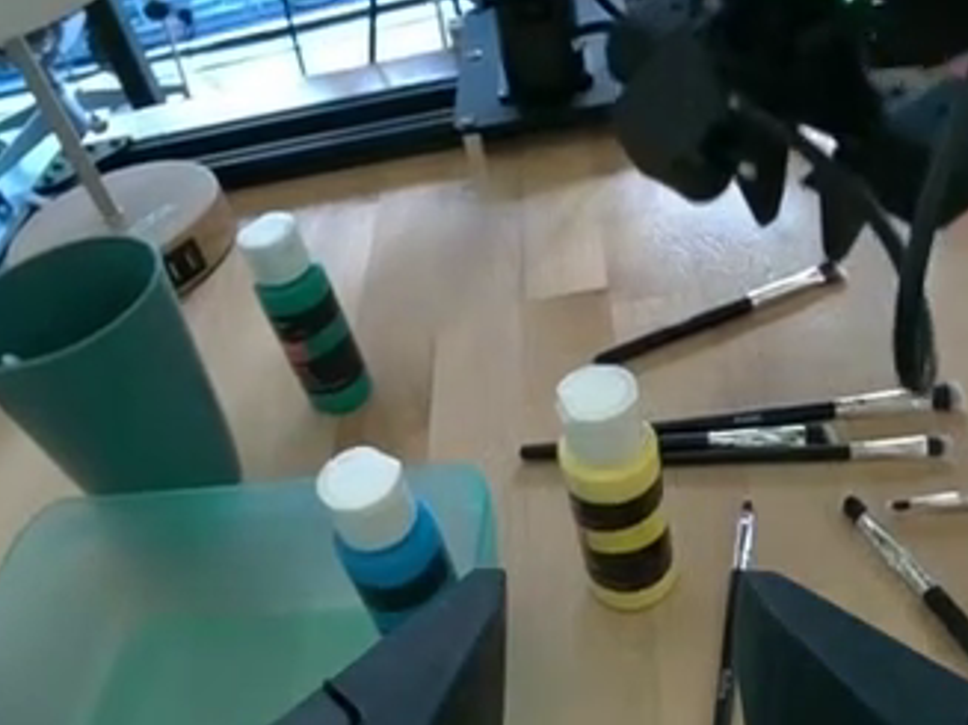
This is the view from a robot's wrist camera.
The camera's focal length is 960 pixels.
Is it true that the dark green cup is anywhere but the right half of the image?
yes
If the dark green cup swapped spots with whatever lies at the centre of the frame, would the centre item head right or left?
left
